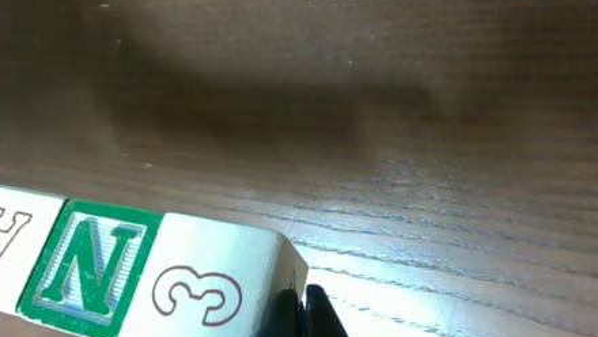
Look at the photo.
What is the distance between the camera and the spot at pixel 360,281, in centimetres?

From the viewpoint of this photo, the spot at pixel 360,281 is 16.9 centimetres away.

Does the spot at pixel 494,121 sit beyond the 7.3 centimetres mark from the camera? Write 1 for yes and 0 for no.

1

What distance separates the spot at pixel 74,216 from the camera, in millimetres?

The z-distance from the camera to the spot at pixel 74,216 is 103 millimetres.

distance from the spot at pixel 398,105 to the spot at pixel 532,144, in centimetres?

The distance of the spot at pixel 398,105 from the spot at pixel 532,144 is about 4.5 centimetres.

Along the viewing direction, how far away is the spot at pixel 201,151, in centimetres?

The camera is separated from the spot at pixel 201,151 by 18.6 centimetres.

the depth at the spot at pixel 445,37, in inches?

The spot at pixel 445,37 has a depth from the camera of 6.0 inches.

